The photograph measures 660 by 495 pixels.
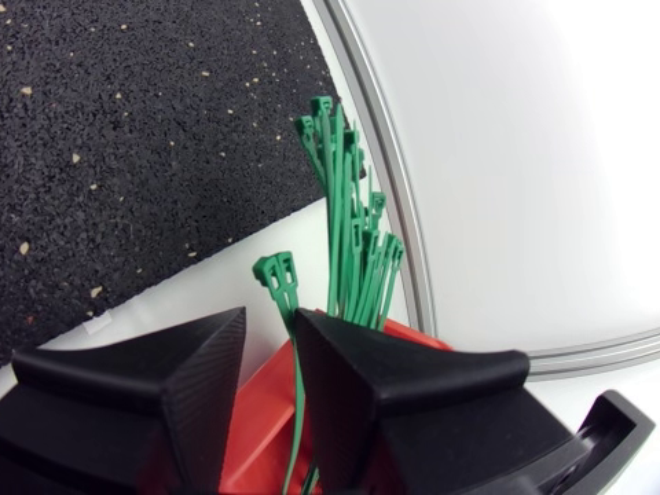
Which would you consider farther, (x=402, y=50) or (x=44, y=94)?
(x=402, y=50)

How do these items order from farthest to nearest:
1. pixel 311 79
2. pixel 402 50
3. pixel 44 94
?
pixel 402 50, pixel 311 79, pixel 44 94

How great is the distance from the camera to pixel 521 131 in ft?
1.190

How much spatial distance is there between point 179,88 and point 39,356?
0.170m

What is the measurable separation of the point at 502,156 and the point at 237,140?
37.7 centimetres

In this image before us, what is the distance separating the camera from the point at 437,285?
506 mm

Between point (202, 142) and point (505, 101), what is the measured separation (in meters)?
0.405

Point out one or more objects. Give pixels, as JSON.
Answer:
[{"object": "single tie", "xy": [277, 270]}]

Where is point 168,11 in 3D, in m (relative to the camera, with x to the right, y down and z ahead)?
(-0.098, -0.156, 0.141)

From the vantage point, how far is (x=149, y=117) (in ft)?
0.438

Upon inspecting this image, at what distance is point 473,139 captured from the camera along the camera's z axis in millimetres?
401

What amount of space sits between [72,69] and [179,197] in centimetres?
9.2

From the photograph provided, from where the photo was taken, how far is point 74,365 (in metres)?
0.032

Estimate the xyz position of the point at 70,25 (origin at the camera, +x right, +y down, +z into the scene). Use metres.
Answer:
(-0.126, -0.115, 0.086)

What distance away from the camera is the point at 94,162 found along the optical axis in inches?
4.22

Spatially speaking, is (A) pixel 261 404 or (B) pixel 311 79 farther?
(B) pixel 311 79

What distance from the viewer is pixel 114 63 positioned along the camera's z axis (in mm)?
113

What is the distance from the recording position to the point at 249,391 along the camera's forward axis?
0.127m
